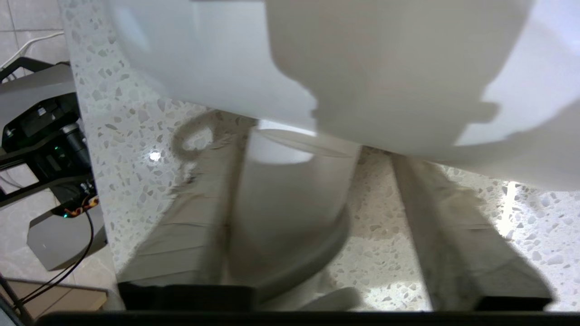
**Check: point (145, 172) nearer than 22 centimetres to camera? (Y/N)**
Y

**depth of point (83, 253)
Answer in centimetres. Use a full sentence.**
From the viewpoint of this photo, point (83, 253) is 87.6 centimetres away.

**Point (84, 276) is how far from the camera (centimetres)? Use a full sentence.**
Point (84, 276) has a depth from the camera of 118.2 centimetres.

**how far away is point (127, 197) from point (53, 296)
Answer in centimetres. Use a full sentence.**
The vector from point (53, 296) to point (127, 197) has a length of 139.3 centimetres.

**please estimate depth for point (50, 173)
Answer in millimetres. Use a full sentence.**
Along the camera's viewing axis, point (50, 173) is 872 millimetres out.

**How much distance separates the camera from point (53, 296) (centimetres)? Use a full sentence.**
The depth of point (53, 296) is 115.3 centimetres.

